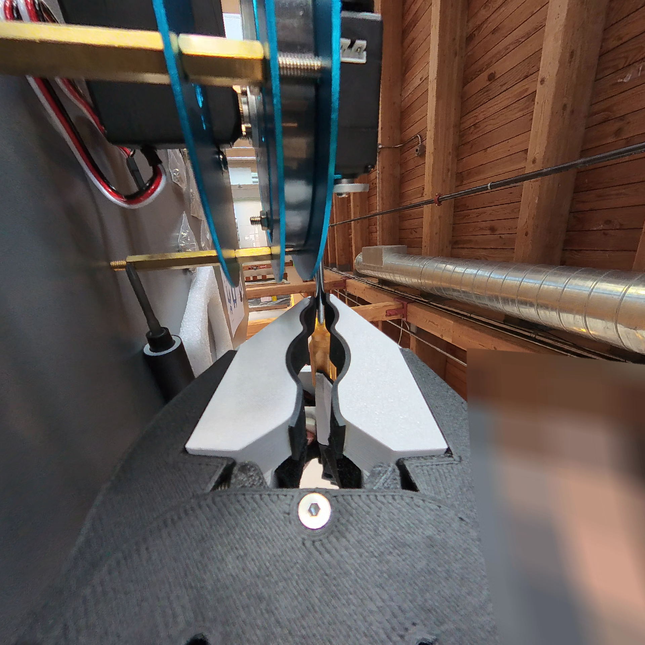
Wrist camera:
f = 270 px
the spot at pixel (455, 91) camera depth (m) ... 2.70
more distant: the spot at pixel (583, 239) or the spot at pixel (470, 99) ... spot at pixel (470, 99)
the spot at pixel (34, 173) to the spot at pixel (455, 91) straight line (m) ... 3.74
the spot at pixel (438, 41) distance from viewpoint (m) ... 2.55
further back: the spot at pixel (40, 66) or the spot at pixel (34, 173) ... spot at pixel (34, 173)
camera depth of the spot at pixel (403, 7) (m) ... 3.42
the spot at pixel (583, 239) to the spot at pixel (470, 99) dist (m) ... 1.80
